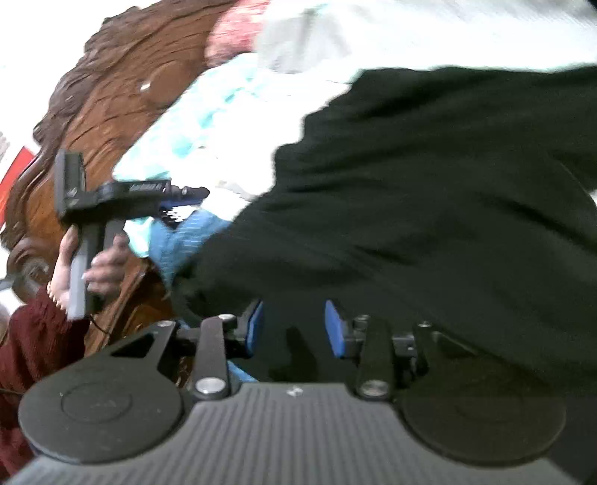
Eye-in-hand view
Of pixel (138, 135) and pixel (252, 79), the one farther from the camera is pixel (138, 135).
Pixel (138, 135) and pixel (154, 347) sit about 102.9 cm from each other.
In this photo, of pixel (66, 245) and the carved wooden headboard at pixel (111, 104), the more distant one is the carved wooden headboard at pixel (111, 104).
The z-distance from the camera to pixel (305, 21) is 64.5 cm.
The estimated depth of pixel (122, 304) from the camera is 58.2 cm.
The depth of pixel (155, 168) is 68.8 cm.
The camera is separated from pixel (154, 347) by 7.3 cm.
